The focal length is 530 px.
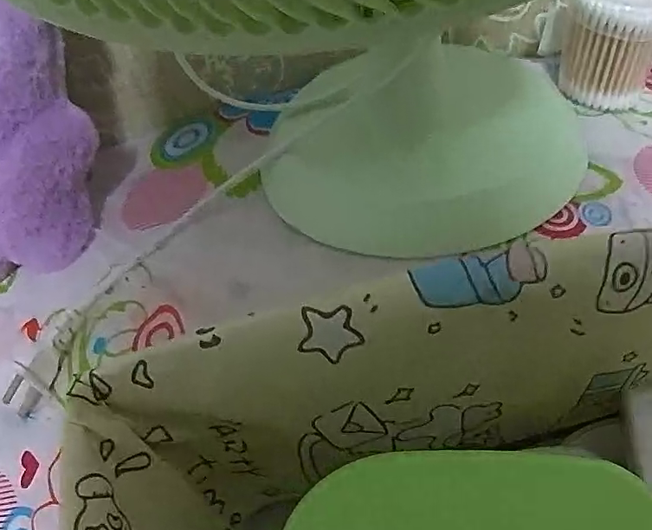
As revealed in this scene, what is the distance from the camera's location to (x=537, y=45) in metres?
0.328

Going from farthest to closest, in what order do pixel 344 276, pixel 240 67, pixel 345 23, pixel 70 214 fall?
pixel 240 67 → pixel 70 214 → pixel 344 276 → pixel 345 23

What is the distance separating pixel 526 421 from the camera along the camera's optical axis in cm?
13.9

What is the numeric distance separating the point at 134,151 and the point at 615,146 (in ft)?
0.996

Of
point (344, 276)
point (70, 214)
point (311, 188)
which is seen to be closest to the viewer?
point (344, 276)

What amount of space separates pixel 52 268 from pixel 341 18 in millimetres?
235

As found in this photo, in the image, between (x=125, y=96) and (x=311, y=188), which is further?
(x=125, y=96)

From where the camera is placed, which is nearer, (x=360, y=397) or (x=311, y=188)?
(x=360, y=397)

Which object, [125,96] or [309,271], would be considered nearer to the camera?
[309,271]

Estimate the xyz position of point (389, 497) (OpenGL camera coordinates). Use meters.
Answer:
(0.012, -0.048, -0.102)

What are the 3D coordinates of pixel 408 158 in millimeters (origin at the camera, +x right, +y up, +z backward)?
(37, 51, -250)

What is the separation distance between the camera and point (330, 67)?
0.337m

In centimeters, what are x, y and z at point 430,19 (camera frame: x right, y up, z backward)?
(2.6, 7.6, -14.7)

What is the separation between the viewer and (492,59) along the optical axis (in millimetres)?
297

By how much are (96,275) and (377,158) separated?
163 millimetres

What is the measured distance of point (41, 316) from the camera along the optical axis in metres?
0.277

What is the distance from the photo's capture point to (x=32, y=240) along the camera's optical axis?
11.03 inches

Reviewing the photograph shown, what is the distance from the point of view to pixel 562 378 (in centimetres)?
12.4

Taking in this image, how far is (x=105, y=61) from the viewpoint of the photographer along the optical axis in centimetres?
32.1

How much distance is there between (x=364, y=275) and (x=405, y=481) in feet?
0.456

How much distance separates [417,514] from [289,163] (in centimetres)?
21.1

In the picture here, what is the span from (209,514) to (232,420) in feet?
0.130

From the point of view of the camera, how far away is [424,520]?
9.8 cm
